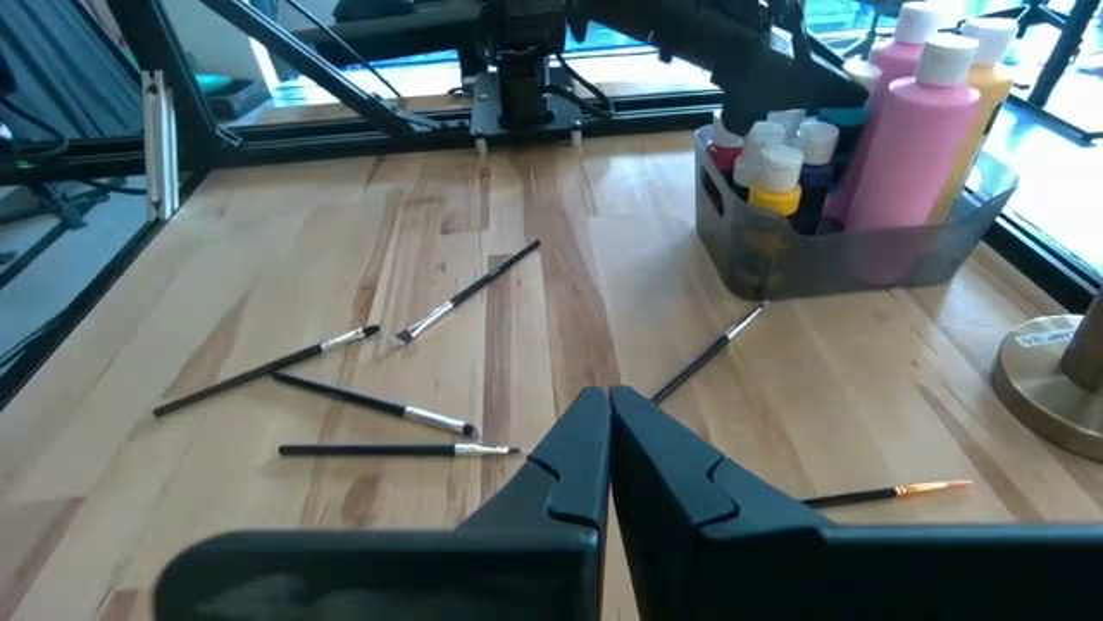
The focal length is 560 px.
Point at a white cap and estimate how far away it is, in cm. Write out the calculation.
Location: (948, 54)
Edges: (938, 84), (954, 35)
Span in pixels = √((954 − 938)² + (84 − 35)²) = 52 px
Real span ≈ 3.0 cm
Distance = focal length × real span ÷ span in pixels = 560 × 3.0 ÷ 52 = 32.3 cm
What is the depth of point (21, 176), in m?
0.617
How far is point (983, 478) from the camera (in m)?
0.293
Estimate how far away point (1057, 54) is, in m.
2.541
